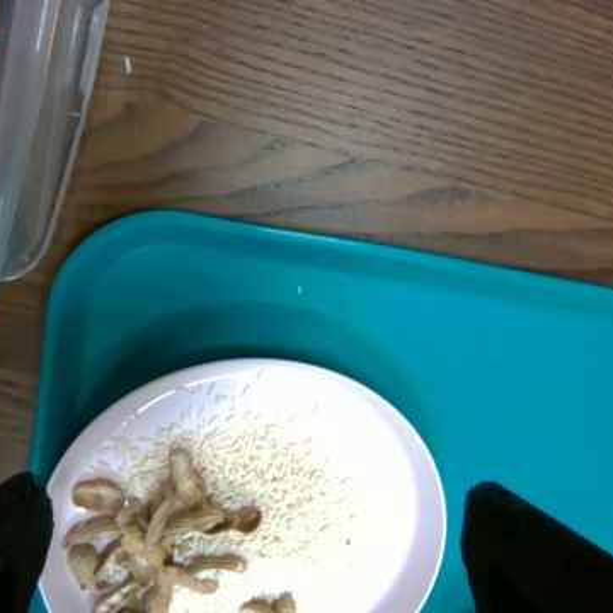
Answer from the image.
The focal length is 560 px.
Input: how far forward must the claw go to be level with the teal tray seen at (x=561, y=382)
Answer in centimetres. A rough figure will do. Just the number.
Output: 16
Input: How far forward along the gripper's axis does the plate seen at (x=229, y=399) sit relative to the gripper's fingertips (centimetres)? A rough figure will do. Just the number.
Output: 13
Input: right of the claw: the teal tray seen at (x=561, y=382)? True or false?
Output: True.
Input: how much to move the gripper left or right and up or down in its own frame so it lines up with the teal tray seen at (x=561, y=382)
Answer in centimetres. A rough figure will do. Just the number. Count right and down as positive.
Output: (15, 8)
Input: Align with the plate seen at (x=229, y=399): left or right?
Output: left
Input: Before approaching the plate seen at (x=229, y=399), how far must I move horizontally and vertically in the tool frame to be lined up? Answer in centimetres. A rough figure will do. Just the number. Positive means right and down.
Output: (-1, 7)
